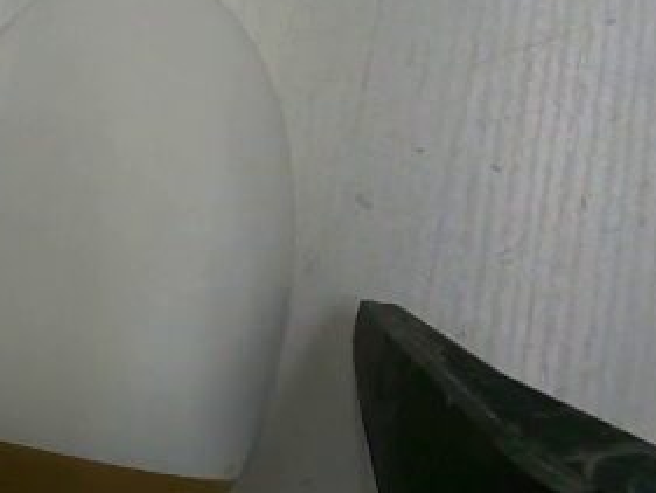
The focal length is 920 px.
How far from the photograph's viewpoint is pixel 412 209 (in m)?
0.159

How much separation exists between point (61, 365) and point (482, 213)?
2.93 inches

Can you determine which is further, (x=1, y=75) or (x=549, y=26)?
(x=549, y=26)

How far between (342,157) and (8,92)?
0.057m

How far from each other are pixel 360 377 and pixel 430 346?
0.030 metres

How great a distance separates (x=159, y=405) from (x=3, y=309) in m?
0.026

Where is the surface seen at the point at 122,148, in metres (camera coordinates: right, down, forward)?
(-0.030, -0.014, 0.131)

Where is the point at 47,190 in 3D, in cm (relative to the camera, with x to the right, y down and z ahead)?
(-4.1, -0.8, 12.9)

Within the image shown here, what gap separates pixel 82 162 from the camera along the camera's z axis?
13.0cm

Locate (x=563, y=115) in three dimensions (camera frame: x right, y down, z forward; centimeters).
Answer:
(3.8, -2.2, 16.2)

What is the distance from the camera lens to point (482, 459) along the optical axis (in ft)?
0.324

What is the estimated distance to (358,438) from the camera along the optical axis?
0.515 ft

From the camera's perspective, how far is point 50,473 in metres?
0.125

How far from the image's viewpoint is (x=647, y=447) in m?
0.096

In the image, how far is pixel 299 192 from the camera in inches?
6.18

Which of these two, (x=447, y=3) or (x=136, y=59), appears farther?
(x=447, y=3)

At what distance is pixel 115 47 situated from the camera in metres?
0.135

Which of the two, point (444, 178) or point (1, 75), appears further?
point (444, 178)

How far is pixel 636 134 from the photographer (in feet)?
0.535

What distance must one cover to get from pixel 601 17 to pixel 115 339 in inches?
3.84

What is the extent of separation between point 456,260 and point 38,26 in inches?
3.07
